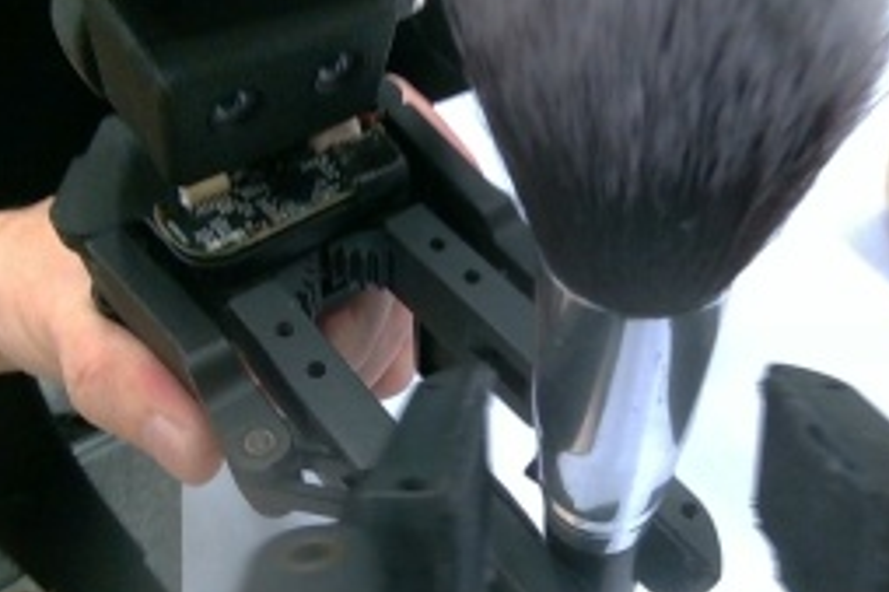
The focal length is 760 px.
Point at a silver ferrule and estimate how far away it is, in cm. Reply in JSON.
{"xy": [617, 366], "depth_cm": 7.7}
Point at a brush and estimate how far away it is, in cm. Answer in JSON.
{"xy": [677, 71], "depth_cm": 4.3}
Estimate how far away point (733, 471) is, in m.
0.257
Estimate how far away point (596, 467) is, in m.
0.093
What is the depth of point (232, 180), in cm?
14.5
